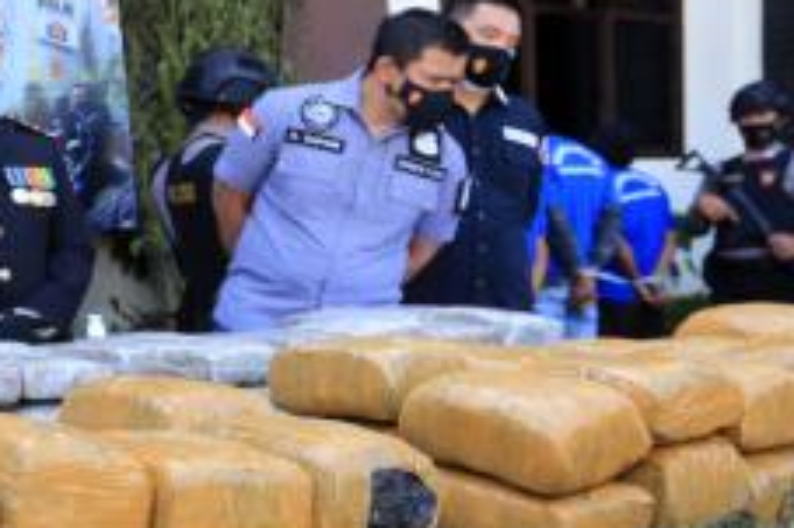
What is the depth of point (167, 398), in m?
2.332
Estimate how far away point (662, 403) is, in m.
2.514
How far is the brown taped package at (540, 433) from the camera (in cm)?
237.5
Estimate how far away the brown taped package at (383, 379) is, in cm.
261.3
